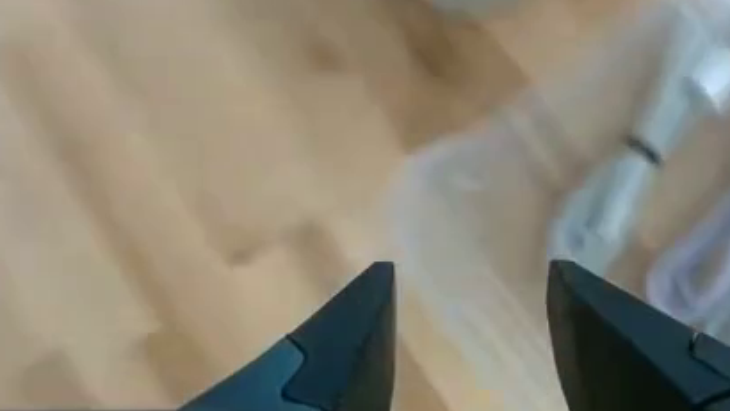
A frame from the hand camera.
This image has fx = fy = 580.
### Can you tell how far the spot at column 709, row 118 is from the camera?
0.21 metres.

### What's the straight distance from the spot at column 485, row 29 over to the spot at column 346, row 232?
0.10 metres.

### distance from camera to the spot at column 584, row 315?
0.09 metres.

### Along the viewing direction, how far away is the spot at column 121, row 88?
0.27 metres.

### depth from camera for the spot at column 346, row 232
0.24 metres.

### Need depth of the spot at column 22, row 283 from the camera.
0.28 metres.

